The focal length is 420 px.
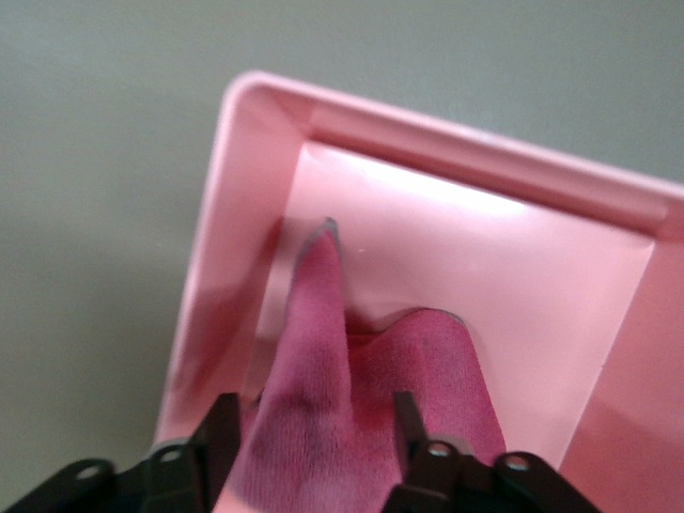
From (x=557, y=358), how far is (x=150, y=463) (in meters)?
0.244

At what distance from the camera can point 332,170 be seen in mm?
257

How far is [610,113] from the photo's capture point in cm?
23.7

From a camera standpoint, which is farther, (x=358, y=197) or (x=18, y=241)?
(x=18, y=241)

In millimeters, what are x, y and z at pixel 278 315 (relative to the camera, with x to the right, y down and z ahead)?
(-45, 39, 280)

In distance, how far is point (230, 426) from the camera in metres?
0.144

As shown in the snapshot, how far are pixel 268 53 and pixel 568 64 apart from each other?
17.6 centimetres

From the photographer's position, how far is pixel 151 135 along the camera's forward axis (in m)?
0.270

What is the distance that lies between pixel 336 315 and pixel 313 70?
149 mm

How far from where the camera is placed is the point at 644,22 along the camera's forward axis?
0.747 ft

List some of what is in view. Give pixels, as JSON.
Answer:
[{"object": "cloth", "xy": [353, 397]}]

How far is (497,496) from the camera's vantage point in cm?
10.1

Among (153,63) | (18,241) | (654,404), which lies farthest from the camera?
(18,241)

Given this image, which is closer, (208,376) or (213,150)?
(208,376)

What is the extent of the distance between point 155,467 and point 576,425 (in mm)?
266

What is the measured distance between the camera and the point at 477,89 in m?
0.242

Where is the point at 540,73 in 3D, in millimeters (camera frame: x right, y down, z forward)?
(113, -107, 237)

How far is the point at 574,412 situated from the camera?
27.0cm
